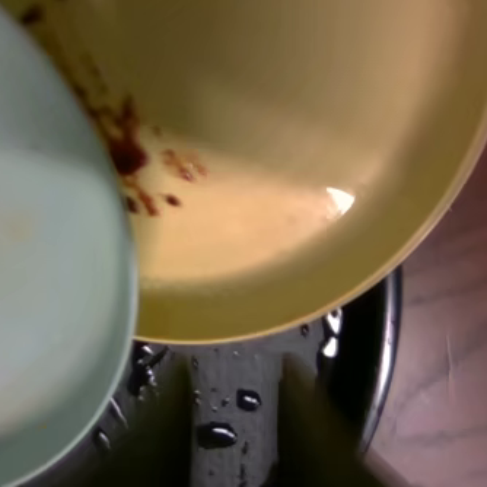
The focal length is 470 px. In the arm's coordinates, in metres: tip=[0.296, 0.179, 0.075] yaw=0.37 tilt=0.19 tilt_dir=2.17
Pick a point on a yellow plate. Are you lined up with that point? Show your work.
Yellow plate: at (309, 72)
Where the gripper would land: (239, 275)
Offset right in the image ~ 0.020 m
Offset up in the image ~ 0.066 m
Image right, in the arm's axes = (cos(yaw), sin(yaw)) = (cos(0.37), sin(0.37)) = (0.932, 0.362)
Image up, in the arm's axes = (-sin(yaw), cos(yaw)) = (-0.362, 0.932)
Move = offset right * image right + offset up * image up = 0.020 * (0.932, 0.362) + 0.066 * (-0.362, 0.932) = (-0.005, 0.069) m
Target = tip + move = (0.296, 0.179) + (-0.005, 0.069) = (0.291, 0.248) m
Length of the move = sqrt((-0.005)**2 + 0.069**2) = 0.069 m
Lined up (within 0.02 m)? 0.069 >= 0.02, so no
